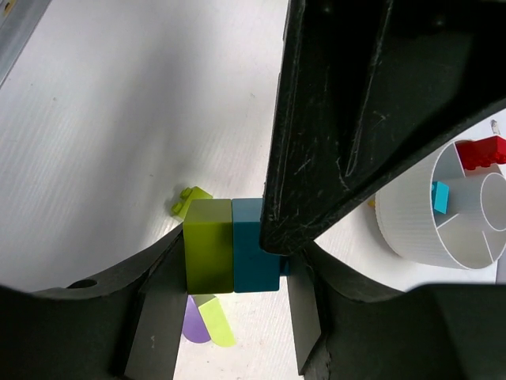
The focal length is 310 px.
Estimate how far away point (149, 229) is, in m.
0.285
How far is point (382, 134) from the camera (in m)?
0.084
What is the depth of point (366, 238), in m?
0.396
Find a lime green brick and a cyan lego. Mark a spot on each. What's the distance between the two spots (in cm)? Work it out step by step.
Lime green brick: at (208, 229), depth ~ 12.1 cm
Cyan lego: at (255, 267), depth ~ 12.6 cm
Offset in the image plane ~ 2.4 cm
Depth offset = 12.6 - 12.1 = 0.5 cm
Straight-line distance = sqrt(offset in the image plane**2 + depth offset**2) = sqrt(2.4**2 + 0.5**2) = 2.5 cm
